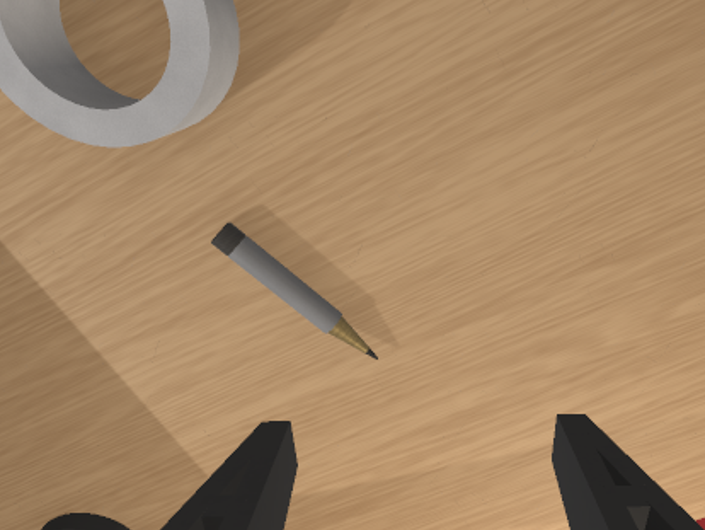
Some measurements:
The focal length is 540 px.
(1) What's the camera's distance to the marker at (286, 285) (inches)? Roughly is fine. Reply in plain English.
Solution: The marker at (286, 285) sits about 14 in away.
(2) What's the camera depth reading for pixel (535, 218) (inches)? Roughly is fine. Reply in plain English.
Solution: That's 13 in.
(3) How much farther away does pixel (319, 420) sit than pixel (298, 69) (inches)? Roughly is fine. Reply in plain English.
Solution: Approximately 3 in.
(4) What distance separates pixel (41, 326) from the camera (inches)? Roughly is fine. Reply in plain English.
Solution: Depth: 16 in.
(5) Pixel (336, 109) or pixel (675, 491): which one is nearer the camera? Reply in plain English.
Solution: Pixel (336, 109) is closer to the camera.
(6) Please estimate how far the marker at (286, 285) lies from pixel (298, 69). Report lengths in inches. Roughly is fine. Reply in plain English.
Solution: Best guess: 5 in.
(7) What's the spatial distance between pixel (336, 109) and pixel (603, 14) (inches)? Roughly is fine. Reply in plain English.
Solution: That's roughly 6 in.
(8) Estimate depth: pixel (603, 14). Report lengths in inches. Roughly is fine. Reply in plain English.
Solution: Pixel (603, 14) sits about 11 in away.
